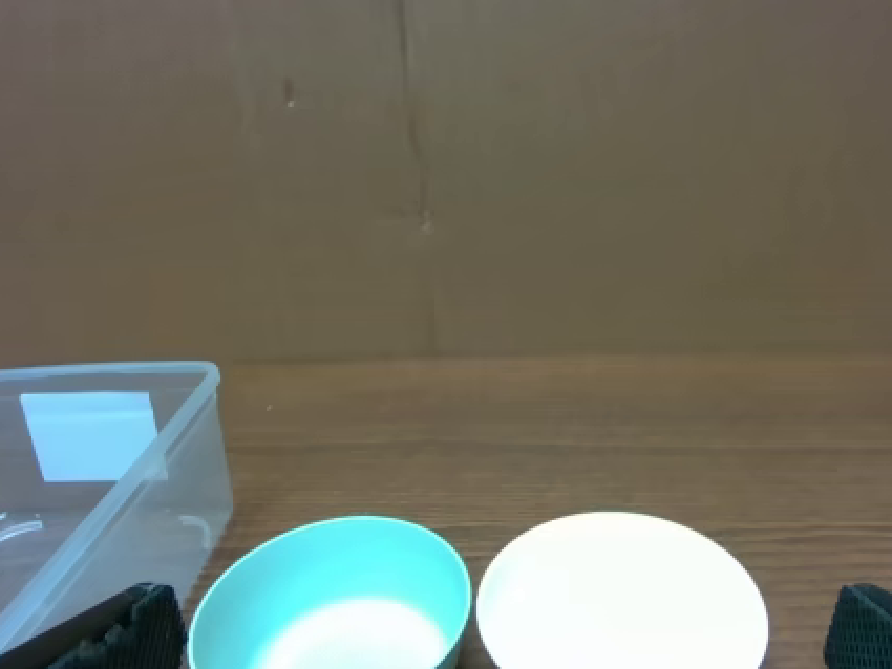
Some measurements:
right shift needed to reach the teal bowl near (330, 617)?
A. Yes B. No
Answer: B.
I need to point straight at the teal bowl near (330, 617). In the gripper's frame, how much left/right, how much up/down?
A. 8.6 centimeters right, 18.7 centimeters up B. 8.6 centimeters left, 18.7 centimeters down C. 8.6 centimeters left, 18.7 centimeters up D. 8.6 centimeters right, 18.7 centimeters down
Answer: B.
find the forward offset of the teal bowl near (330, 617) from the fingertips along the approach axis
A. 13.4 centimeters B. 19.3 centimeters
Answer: B.
